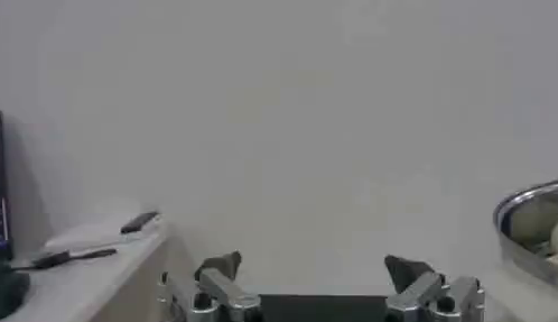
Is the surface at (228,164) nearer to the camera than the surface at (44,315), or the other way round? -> The surface at (44,315)
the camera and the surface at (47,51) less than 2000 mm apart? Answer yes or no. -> Yes
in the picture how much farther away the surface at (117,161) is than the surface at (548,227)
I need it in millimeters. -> 235 mm
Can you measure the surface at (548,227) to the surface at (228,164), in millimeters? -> 468 mm
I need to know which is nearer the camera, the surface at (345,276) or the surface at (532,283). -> The surface at (532,283)
